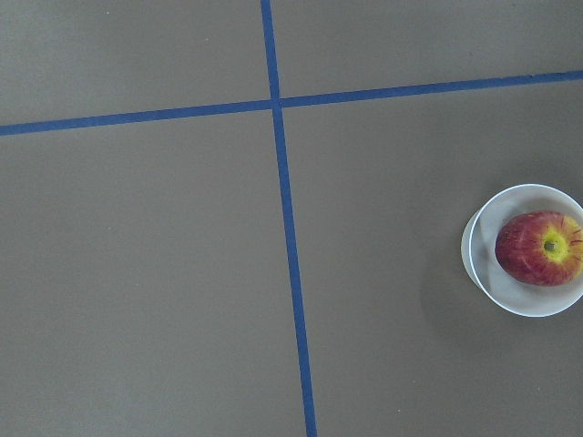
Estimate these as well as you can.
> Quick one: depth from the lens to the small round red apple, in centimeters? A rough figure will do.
approx. 37 centimetres
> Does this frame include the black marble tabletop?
no
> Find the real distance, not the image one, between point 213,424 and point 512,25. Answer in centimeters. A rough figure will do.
approx. 51 centimetres
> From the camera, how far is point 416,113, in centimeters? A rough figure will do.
approx. 44 centimetres
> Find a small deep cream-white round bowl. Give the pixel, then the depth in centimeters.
481,273, 42 centimetres
